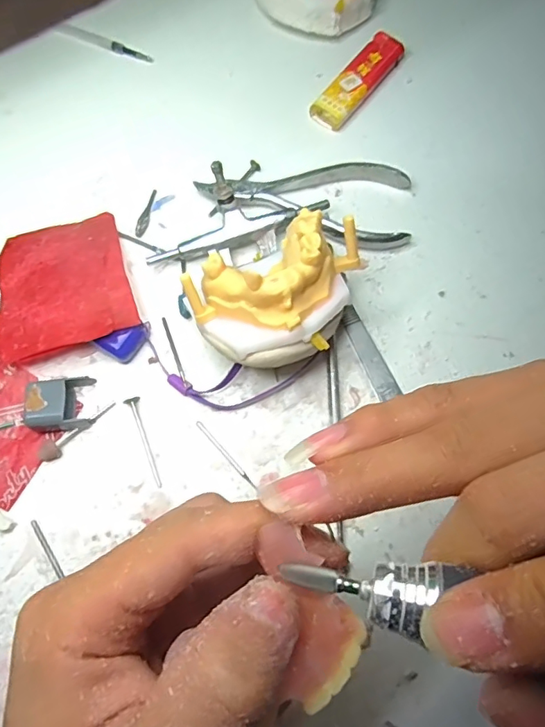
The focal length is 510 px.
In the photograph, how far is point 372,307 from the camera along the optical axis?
0.28 m

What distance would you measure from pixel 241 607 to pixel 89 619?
37 millimetres

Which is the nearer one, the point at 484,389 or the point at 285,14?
the point at 484,389

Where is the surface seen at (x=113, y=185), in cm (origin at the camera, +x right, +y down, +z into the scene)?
(-9.3, -10.4, 29.8)

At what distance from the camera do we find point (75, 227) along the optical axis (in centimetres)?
28.0

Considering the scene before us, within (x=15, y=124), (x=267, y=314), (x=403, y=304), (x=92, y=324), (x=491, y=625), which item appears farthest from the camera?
(x=15, y=124)

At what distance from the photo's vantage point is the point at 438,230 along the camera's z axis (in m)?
0.29

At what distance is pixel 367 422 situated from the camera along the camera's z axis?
0.443 feet

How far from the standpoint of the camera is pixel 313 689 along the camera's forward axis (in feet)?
0.43

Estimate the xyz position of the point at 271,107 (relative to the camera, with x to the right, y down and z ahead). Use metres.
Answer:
(-0.001, -0.160, 0.319)

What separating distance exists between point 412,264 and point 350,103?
0.365 ft

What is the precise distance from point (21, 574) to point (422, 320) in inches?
9.10

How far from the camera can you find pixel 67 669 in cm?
11.8

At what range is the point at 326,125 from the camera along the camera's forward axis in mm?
315

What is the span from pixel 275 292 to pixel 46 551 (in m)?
0.15

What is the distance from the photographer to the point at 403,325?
0.28 m

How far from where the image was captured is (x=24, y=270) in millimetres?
268

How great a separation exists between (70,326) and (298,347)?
0.11m

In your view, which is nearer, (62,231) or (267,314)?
(267,314)

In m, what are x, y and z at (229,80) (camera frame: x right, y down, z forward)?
(-0.027, -0.182, 0.327)

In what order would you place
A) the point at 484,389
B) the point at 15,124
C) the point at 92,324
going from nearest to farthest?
1. the point at 484,389
2. the point at 92,324
3. the point at 15,124

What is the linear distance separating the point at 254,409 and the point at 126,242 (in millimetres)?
120
